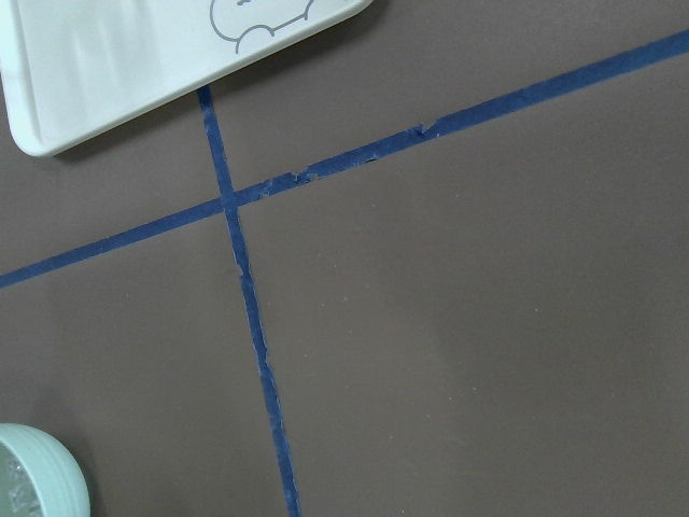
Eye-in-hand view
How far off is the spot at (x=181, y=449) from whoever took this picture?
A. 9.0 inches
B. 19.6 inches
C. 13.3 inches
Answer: C. 13.3 inches
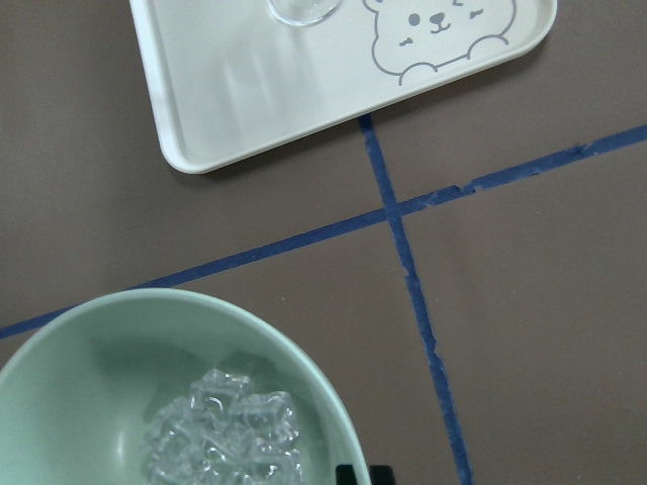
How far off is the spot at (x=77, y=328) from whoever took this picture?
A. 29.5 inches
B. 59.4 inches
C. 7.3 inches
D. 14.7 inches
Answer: C. 7.3 inches
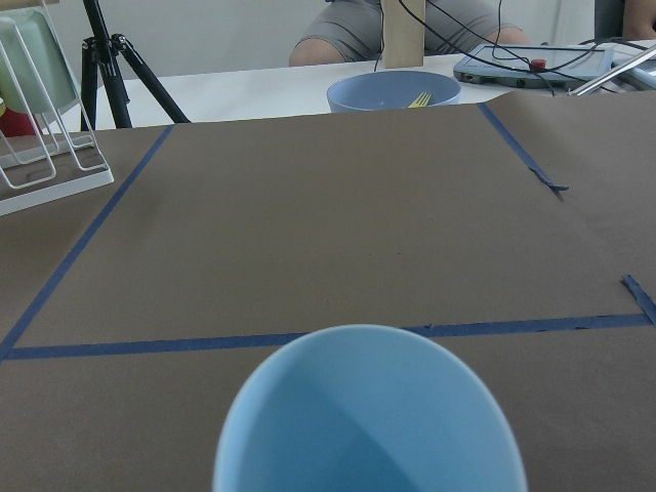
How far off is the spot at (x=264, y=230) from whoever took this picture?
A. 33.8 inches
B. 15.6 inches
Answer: B. 15.6 inches
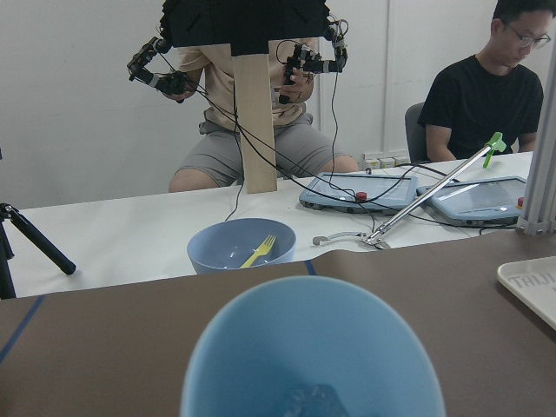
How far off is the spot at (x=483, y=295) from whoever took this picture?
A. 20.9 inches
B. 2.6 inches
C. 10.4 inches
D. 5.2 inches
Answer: A. 20.9 inches
